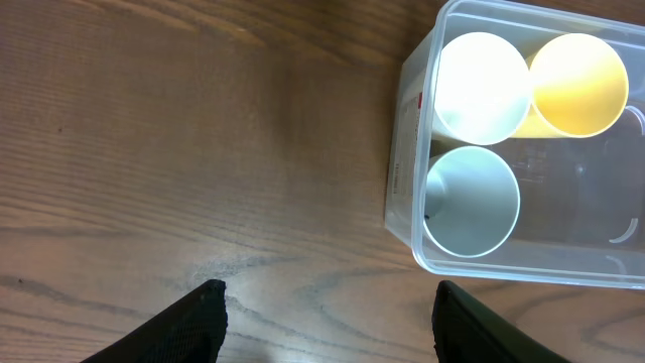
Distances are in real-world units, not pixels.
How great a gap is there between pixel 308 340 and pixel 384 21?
304 millimetres

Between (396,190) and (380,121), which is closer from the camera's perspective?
(396,190)

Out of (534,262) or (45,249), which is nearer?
(45,249)

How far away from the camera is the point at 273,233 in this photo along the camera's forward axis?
29.5cm

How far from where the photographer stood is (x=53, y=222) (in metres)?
0.267

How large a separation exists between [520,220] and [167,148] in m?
0.342

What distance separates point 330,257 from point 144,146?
0.189 meters

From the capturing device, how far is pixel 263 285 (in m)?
0.294

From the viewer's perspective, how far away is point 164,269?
282mm

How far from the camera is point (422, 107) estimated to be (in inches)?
8.45

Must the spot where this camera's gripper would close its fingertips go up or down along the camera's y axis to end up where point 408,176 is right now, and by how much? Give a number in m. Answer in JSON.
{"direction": "up", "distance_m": 0.037}

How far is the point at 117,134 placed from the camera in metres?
0.273

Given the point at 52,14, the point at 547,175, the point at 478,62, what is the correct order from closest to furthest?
the point at 478,62 < the point at 52,14 < the point at 547,175

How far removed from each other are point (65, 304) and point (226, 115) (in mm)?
207

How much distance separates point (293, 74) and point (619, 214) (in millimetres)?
370

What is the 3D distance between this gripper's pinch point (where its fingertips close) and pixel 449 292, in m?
0.035

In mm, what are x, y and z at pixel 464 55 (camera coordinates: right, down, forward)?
(98, -89, 230)

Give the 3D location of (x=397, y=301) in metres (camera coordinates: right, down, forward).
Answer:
(0.070, 0.115, 0.313)

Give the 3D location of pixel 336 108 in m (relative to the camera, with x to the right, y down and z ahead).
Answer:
(0.010, -0.067, 0.300)

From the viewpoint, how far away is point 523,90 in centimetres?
23.1

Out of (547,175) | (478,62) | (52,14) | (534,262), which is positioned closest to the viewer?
(478,62)

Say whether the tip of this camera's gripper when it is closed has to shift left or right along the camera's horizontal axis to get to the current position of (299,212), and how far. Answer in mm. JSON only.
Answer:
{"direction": "left", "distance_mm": 22}

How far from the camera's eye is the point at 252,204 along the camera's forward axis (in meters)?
0.291

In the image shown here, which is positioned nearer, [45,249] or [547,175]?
[45,249]

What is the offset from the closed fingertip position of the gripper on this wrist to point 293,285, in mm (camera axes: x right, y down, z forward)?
(-28, 61, 203)

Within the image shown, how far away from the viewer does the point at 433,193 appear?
0.307 metres

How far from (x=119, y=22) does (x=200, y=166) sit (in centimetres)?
13.7
